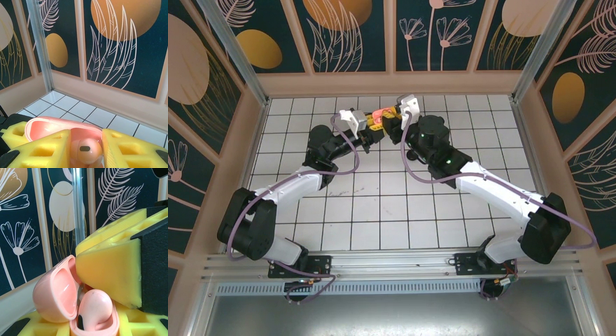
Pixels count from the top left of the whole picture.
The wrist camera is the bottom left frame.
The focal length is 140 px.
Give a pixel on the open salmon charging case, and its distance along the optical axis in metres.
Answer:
[53, 295], 0.056 metres

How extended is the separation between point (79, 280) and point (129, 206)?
2.154 feet

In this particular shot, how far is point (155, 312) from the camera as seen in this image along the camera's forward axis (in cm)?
6.1

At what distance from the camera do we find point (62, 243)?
0.734 meters

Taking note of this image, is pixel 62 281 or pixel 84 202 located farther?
pixel 84 202

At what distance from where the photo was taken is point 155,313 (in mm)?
61

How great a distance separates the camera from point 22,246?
21.27 inches

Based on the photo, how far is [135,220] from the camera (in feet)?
0.347

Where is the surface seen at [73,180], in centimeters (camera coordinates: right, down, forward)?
(-5.7, -38.3, 74.3)

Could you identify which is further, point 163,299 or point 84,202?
point 84,202

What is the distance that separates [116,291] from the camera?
6.6cm

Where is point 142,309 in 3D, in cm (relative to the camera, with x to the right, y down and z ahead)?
(2.7, 2.6, 6.1)

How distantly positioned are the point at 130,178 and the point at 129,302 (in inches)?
27.23

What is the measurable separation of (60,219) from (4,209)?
27.0 centimetres

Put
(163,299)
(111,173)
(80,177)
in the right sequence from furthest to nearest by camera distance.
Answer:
(80,177) > (111,173) > (163,299)

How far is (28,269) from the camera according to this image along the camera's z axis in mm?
573

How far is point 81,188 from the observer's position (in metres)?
0.758

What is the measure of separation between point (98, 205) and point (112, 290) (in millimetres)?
724
